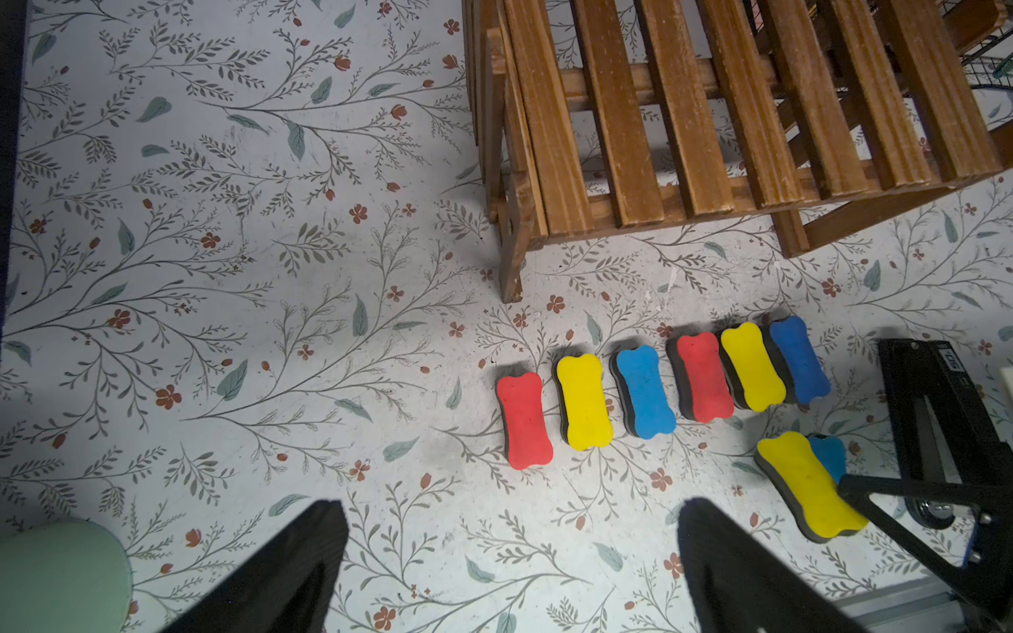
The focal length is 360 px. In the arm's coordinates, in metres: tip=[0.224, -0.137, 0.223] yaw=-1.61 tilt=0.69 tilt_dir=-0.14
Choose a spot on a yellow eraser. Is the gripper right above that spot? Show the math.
Yellow eraser: pixel (578, 370)
Spot straight below the gripper: (486, 436)
Gap right in the image ≈ 0.076 m
Gap up in the image ≈ 0.051 m
Image right, in the arm's axes = (cos(yaw), sin(yaw)) = (cos(-1.61), sin(-1.61)) = (-0.039, -0.999)
Image up, in the arm's axes = (-sin(yaw), cos(yaw)) = (0.999, -0.039)
Move = gap right · image right + gap up · image up = 0.076 · (-0.039, -0.999) + 0.051 · (0.999, -0.039) = (0.048, -0.078) m
New position = tip + move = (0.224, -0.137) + (0.048, -0.078) = (0.272, -0.215) m
Distance to move = √(0.048² + (-0.078)²) = 0.092 m
Lined up (within 0.02 m)? 0.092 ≥ 0.02, so no
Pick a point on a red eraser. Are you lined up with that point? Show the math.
Red eraser: pixel (518, 392)
Spot straight below the gripper: (486, 436)
Gap right in the image ≈ 0.026 m
Gap up in the image ≈ 0.034 m
Image right, in the arm's axes = (cos(yaw), sin(yaw)) = (cos(-1.61), sin(-1.61)) = (-0.039, -0.999)
Image up, in the arm's axes = (-sin(yaw), cos(yaw)) = (0.999, -0.039)
Move = gap right · image right + gap up · image up = 0.026 · (-0.039, -0.999) + 0.034 · (0.999, -0.039) = (0.033, -0.027) m
New position = tip + move = (0.224, -0.137) + (0.033, -0.027) = (0.257, -0.164) m
Distance to move = √(0.033² + (-0.027)²) = 0.043 m
Lined up (within 0.02 m)? 0.043 ≥ 0.02, so no
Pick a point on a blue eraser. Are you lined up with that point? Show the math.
Blue eraser: pixel (789, 335)
Spot straight below the gripper: (486, 436)
Gap right in the image ≈ 0.267 m
Gap up in the image ≈ 0.080 m
Image right, in the arm's axes = (cos(yaw), sin(yaw)) = (cos(-1.61), sin(-1.61)) = (-0.039, -0.999)
Image up, in the arm's axes = (-sin(yaw), cos(yaw)) = (0.999, -0.039)
Move = gap right · image right + gap up · image up = 0.267 · (-0.039, -0.999) + 0.080 · (0.999, -0.039) = (0.070, -0.270) m
New position = tip + move = (0.224, -0.137) + (0.070, -0.270) = (0.294, -0.407) m
Distance to move = √(0.070² + (-0.270)²) = 0.279 m
Lined up (within 0.02 m)? 0.279 ≥ 0.02, so no
